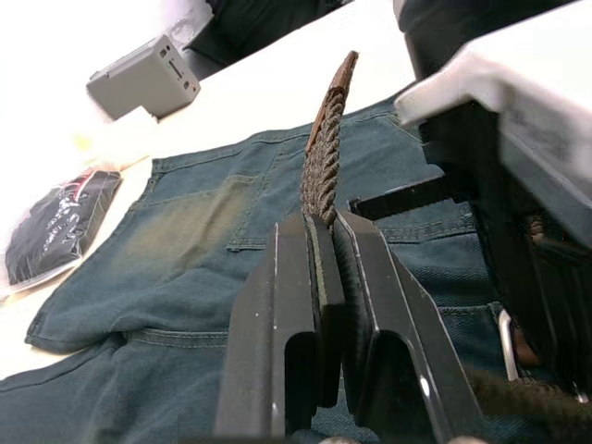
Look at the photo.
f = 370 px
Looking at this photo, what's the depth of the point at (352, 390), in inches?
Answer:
About 2.6 inches.
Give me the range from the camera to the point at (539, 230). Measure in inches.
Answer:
About 3.5 inches.
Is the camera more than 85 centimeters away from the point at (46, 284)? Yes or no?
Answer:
No.
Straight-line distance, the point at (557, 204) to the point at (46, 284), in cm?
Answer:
About 55.7 centimeters.
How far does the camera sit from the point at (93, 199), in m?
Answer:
About 0.527 meters.
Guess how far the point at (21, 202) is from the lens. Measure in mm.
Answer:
About 563 millimeters.
